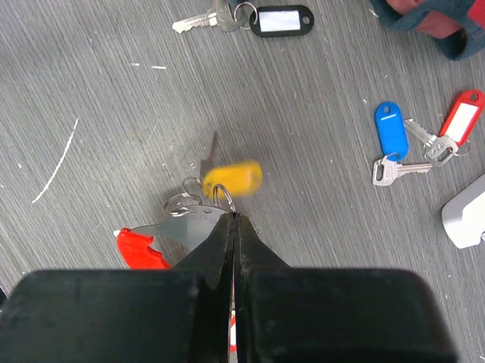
Need to know how long the blue-tagged key at (x=389, y=122) is before moving on.
=> 1.9 in
What's the distance to the black-tagged key at (x=290, y=20) from the camera position?
=> 8.5 in
Measure the width of the blue-tagged key at (x=389, y=122) from the image.
=> 0.8 in
Depth estimate for the red-tagged key at (x=468, y=106), please.
=> 9.2 in
